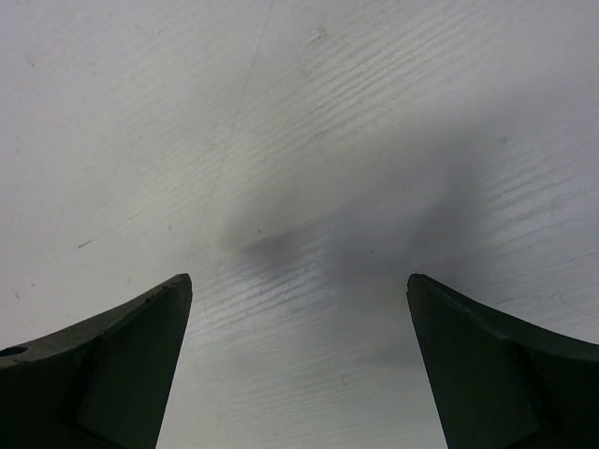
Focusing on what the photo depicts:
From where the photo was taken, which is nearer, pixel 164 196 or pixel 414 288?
pixel 414 288

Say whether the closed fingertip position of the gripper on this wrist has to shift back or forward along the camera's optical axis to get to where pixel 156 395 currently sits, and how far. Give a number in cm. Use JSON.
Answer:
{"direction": "back", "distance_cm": 3.6}

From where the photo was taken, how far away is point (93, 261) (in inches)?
7.32

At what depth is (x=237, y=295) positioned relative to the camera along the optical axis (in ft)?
0.557

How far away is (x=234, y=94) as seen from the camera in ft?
0.473

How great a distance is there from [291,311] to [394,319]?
0.147 ft

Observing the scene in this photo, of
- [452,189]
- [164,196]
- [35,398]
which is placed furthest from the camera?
[164,196]

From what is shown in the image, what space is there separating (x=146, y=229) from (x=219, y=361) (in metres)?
0.074

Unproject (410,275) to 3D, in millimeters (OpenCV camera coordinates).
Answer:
(41, 18, 147)

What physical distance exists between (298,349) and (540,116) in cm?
13.3

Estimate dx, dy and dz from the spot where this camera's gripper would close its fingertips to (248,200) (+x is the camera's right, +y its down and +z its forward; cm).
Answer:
(-2.3, -3.0, 0.6)

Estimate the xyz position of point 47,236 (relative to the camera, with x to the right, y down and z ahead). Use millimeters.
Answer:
(-135, 3, 189)

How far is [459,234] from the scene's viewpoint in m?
0.138

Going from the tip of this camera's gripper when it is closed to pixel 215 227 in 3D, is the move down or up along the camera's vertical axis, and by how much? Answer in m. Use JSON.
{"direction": "up", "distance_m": 0.019}

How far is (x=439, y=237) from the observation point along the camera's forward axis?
14.0 centimetres

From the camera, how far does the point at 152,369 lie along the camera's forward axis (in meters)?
0.110

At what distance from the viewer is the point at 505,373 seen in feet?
0.257

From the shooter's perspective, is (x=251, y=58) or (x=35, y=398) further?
(x=251, y=58)

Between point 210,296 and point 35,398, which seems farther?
point 210,296

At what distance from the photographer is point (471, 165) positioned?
0.130 metres

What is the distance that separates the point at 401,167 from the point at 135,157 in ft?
0.378

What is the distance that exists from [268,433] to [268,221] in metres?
0.113

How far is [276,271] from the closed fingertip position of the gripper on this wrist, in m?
0.017

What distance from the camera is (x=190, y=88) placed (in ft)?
0.486

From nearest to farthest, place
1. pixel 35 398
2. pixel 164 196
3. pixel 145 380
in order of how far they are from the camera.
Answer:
pixel 35 398, pixel 145 380, pixel 164 196

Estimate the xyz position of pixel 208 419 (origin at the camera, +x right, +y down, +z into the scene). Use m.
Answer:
(-0.053, 0.102, 0.196)
